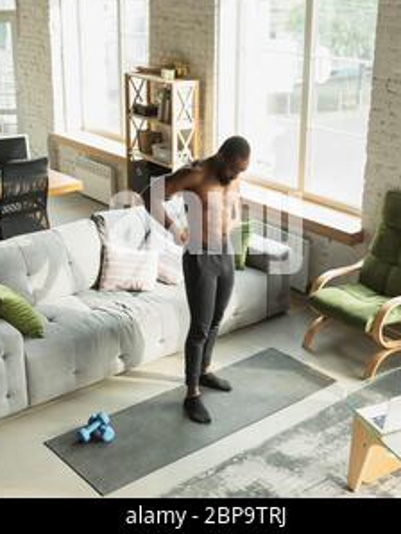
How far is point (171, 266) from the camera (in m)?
5.56
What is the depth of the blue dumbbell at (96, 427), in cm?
432.8
